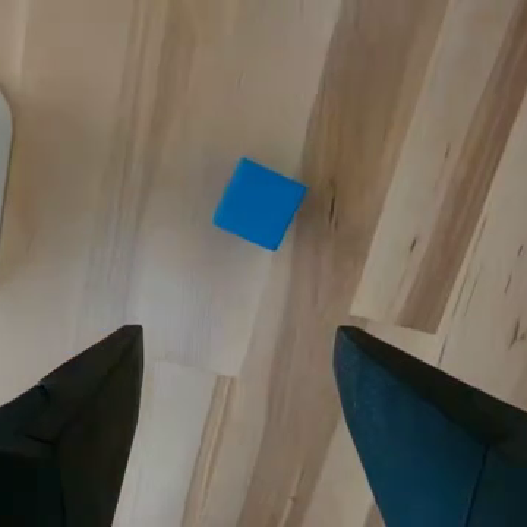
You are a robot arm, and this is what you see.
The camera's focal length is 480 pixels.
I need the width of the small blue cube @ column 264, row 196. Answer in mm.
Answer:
Around 30 mm, I'd say.
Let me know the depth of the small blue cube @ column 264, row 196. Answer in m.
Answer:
0.196 m from the camera.
